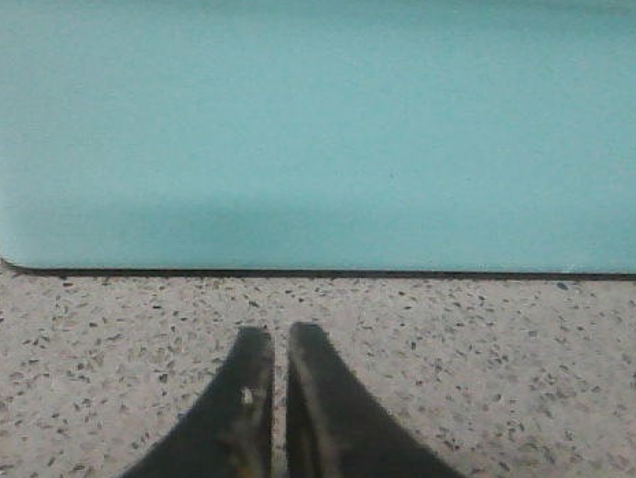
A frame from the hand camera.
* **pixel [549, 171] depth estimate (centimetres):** 19.0
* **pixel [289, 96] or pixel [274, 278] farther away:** pixel [274, 278]
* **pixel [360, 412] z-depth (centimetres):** 8.3
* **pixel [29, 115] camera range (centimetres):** 15.0
